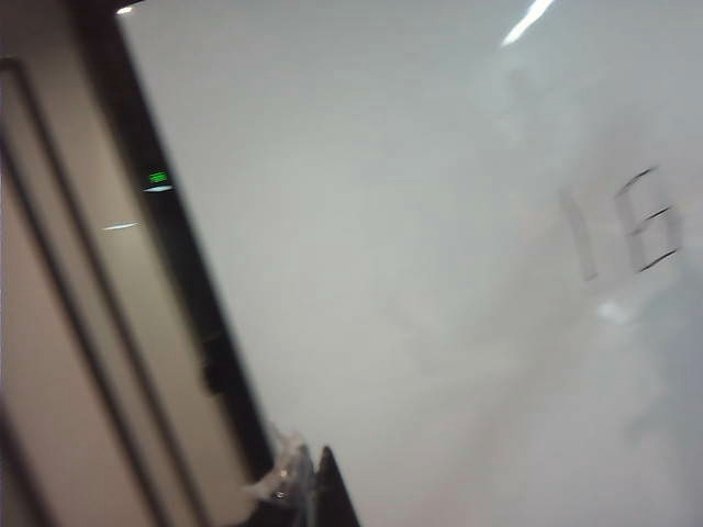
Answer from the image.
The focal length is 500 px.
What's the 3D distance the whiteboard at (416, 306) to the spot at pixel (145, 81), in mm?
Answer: Roughly 432 millimeters in a straight line.
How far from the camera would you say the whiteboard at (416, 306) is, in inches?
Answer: I'd estimate 25.1 inches.
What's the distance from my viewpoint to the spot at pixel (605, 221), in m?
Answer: Around 0.613 meters.
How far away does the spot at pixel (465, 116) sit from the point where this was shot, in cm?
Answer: Close to 60.0 centimeters.
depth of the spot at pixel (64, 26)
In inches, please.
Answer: Estimated at 64.7 inches.
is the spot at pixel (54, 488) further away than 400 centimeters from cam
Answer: No.
